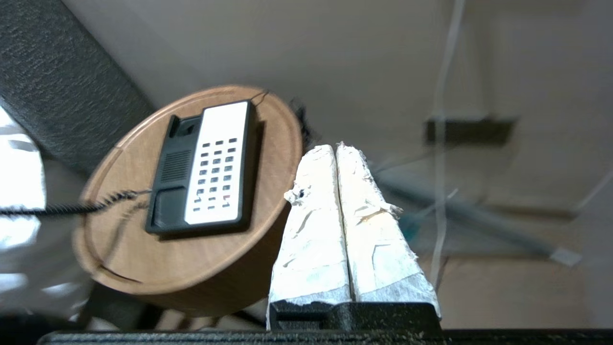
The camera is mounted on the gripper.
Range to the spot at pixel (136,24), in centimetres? 65.0cm.
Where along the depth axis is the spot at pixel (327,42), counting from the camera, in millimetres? 577mm.
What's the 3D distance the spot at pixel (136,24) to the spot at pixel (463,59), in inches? 25.9in.
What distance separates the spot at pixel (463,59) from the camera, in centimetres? 53.8cm.
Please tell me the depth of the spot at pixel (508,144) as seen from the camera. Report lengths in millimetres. 683mm.
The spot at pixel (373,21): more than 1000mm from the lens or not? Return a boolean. False
